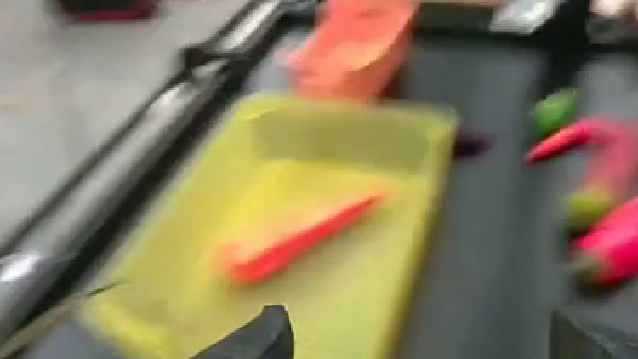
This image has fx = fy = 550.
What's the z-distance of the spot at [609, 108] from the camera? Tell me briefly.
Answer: Around 21.1 inches.
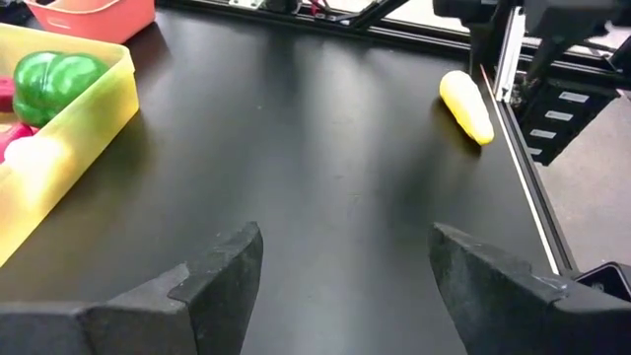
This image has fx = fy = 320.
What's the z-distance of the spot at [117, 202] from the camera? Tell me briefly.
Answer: Around 11.3 inches.
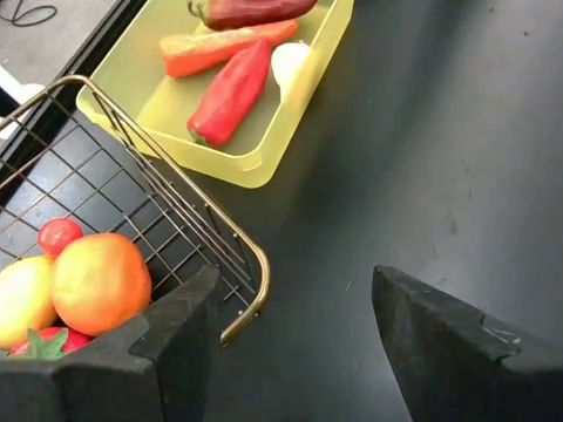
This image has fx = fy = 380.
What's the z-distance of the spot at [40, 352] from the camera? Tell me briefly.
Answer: Around 9.6 inches.
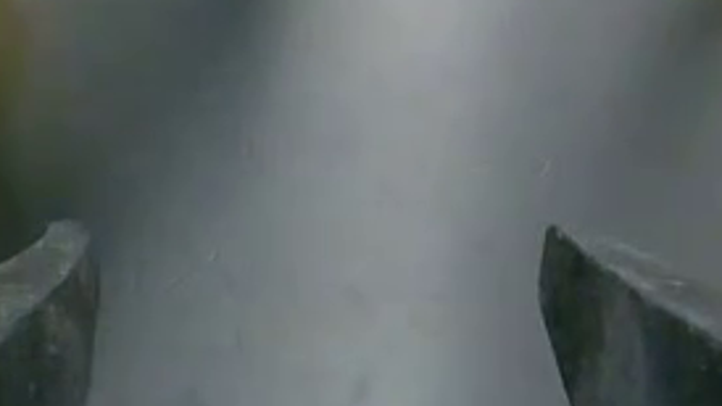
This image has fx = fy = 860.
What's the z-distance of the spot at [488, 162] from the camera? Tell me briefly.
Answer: Around 13.7 inches.
